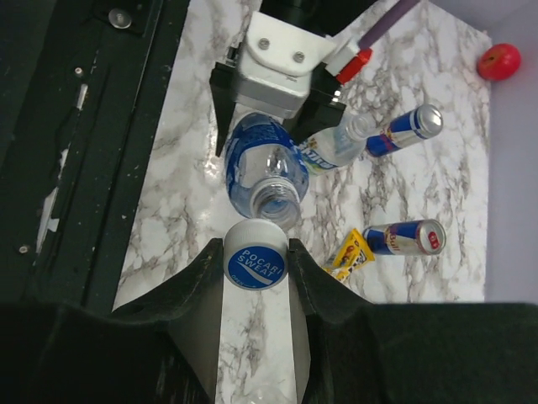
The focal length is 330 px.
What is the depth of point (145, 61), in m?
0.485
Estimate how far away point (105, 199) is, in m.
0.439
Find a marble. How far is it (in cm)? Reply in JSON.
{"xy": [423, 61], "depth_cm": 71.2}
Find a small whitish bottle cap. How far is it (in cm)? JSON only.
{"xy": [255, 243], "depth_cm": 13.4}
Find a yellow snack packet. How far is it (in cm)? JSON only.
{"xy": [354, 252], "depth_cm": 53.9}
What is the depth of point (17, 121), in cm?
40.8
